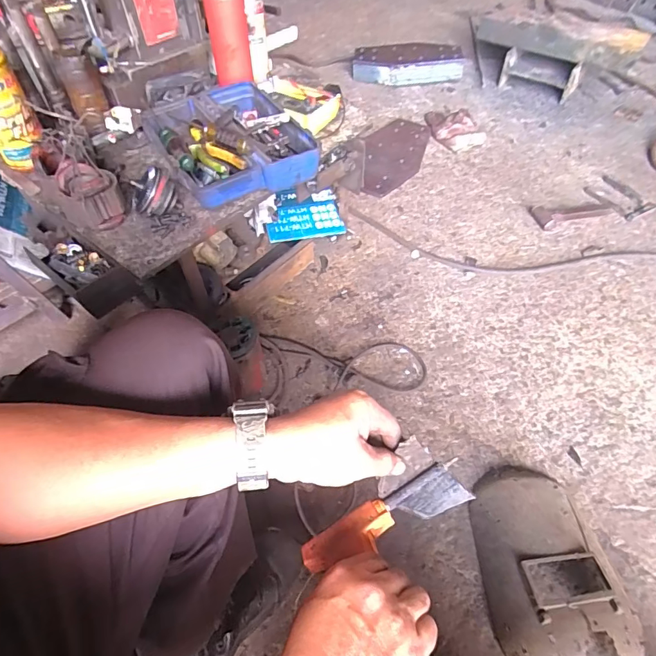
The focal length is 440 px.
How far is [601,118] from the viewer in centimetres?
157.5

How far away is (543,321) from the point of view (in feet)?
3.291

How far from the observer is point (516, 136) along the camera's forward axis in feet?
4.912

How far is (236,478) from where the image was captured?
345 millimetres

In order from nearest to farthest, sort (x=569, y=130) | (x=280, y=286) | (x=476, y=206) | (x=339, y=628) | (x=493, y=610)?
(x=339, y=628), (x=493, y=610), (x=280, y=286), (x=476, y=206), (x=569, y=130)

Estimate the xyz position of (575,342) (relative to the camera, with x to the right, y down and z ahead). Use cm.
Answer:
(54.4, 3.2, 96.6)

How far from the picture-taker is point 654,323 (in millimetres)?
1006

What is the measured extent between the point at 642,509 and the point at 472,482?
0.284 metres

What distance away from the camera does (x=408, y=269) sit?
3.624 feet

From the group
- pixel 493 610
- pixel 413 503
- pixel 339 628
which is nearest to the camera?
pixel 339 628

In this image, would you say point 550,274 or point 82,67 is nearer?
point 82,67

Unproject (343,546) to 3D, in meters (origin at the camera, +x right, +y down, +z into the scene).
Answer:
(0.014, 0.197, 0.397)

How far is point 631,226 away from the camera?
1.214m

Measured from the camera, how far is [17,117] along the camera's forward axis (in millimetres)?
744

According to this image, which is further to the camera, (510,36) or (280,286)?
(510,36)

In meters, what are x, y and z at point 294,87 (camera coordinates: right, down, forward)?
(-0.072, -0.520, 0.948)

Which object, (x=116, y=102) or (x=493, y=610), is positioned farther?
(x=116, y=102)

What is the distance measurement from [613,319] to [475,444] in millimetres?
486

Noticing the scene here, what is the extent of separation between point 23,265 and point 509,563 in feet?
3.801

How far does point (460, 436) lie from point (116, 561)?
63.1 centimetres

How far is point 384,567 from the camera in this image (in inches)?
13.99

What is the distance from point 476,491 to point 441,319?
0.389 meters

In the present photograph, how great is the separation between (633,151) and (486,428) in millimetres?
1182
